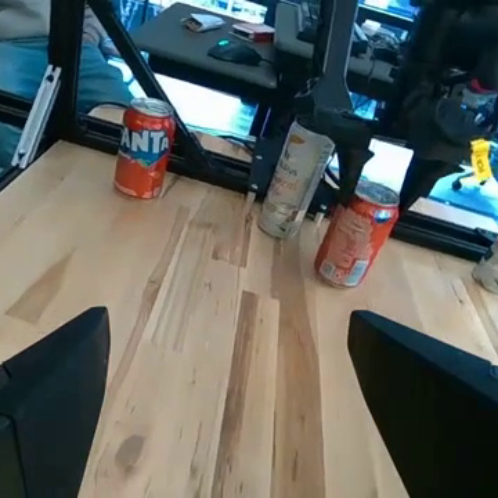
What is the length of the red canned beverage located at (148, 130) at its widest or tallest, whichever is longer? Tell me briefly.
About 12.6 cm.
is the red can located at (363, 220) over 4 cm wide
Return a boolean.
True
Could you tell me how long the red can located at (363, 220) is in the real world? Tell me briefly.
Best guess, 12.8 cm.
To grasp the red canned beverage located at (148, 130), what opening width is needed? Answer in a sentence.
It measures about 6.3 cm.
